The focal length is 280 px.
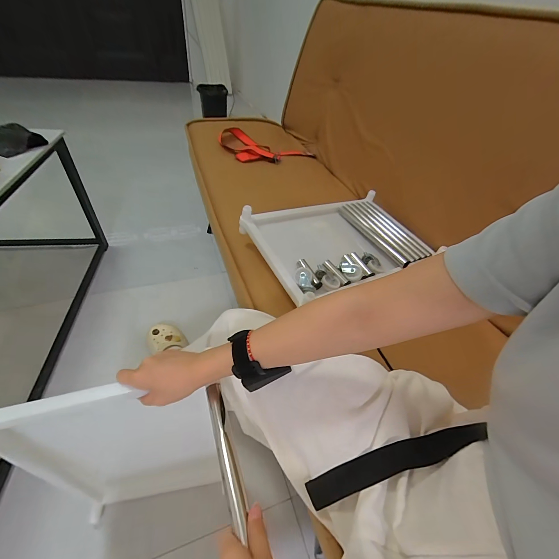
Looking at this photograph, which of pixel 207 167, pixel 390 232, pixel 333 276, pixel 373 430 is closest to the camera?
pixel 373 430

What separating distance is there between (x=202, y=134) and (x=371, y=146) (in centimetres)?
76.8

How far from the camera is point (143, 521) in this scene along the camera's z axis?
60.6cm

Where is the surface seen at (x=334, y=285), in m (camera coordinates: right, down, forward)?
(0.115, 0.013, 0.585)

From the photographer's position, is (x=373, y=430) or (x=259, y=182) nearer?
(x=373, y=430)

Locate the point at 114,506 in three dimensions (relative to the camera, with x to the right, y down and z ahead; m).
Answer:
(-0.360, 0.495, 0.612)

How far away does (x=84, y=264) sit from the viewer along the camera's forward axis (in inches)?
44.49

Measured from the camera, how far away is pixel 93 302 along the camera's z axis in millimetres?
1002

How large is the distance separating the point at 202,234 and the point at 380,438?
3.901 ft

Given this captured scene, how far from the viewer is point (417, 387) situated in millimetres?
386

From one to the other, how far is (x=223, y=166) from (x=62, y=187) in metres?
0.849

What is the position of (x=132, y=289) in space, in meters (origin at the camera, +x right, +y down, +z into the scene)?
(-0.556, 0.040, 1.068)

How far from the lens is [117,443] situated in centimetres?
48.1

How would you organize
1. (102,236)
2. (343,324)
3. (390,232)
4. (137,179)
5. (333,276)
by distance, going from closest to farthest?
(343,324)
(333,276)
(390,232)
(102,236)
(137,179)

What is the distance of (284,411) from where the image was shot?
397 millimetres

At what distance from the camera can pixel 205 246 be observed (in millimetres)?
1295

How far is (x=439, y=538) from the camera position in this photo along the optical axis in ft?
0.842

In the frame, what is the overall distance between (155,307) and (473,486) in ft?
3.272

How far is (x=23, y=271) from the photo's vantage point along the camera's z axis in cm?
107.0

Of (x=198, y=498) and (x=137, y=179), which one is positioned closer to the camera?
(x=198, y=498)

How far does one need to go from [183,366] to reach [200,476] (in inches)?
18.44

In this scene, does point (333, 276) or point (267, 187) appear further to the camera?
point (267, 187)

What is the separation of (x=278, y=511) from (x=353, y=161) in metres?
1.161
